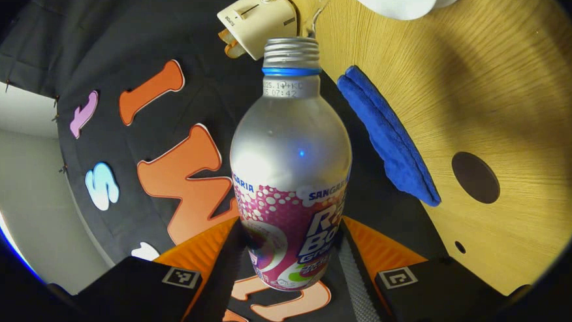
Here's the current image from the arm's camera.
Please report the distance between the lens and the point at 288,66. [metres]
About 0.08 metres.
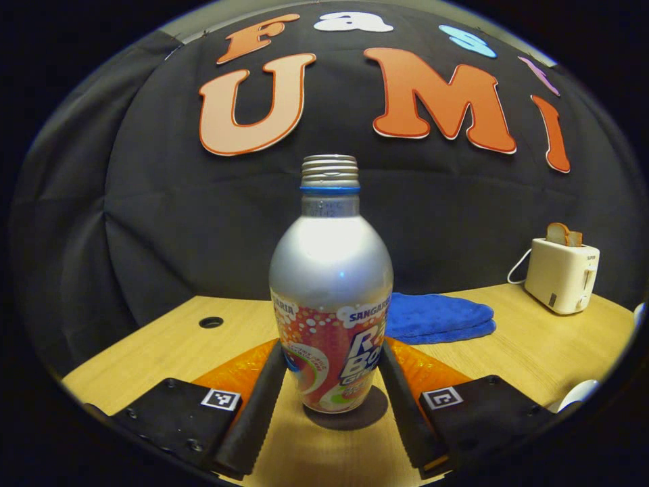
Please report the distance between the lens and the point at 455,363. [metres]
About 0.25 metres.
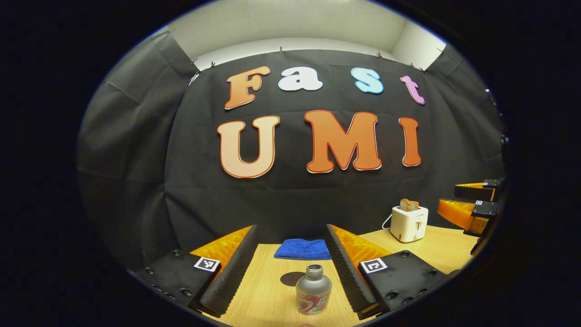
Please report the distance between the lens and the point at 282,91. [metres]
About 0.58 metres.
